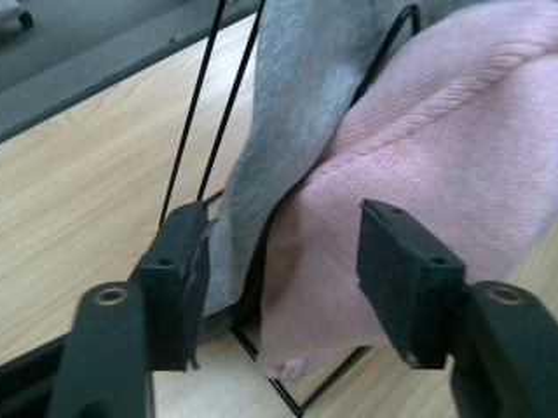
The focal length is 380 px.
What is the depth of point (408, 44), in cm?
12.4
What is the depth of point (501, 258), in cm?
9.1
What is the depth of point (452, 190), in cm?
10.2
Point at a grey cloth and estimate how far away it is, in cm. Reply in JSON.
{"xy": [321, 37], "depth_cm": 12.4}
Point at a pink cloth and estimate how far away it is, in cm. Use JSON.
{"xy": [454, 145], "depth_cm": 10.4}
